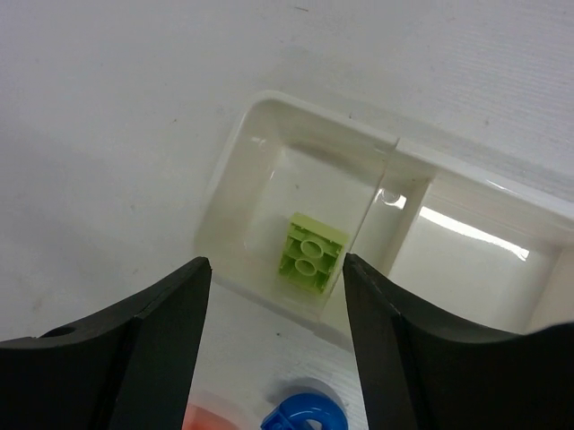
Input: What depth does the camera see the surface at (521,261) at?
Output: Somewhere near 20.1 cm.
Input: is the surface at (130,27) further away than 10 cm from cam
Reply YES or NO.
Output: YES
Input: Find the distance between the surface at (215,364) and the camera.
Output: Close to 23.6 cm.
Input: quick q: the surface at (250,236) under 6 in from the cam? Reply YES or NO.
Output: NO
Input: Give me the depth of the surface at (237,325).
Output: That's 23.5 cm.
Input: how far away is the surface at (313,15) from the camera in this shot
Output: 23.4 cm.
